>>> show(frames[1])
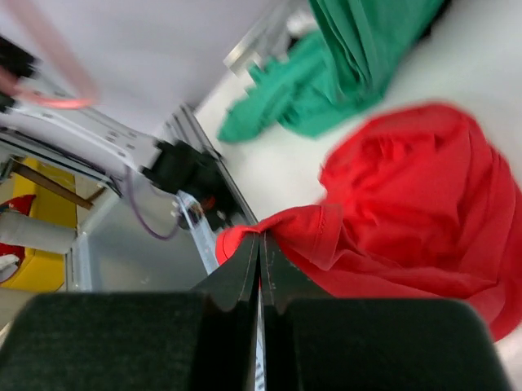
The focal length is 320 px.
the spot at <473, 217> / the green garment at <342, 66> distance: 23.4 centimeters
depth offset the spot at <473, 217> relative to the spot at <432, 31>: -15.0 centimeters
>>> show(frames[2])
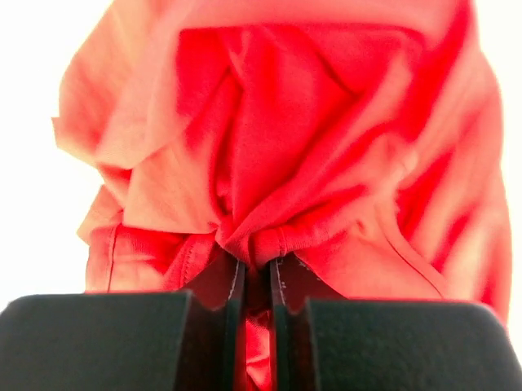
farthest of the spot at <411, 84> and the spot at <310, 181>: The spot at <411, 84>
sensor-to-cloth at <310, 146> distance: 11.9 centimeters
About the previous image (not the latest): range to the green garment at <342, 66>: 40.3 centimeters
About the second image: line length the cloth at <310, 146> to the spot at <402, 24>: 6.2 centimeters
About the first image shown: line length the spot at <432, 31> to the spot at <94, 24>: 60.2 centimeters
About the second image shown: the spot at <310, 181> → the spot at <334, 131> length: 2.3 centimeters
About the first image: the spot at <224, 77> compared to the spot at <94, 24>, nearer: The spot at <94, 24>
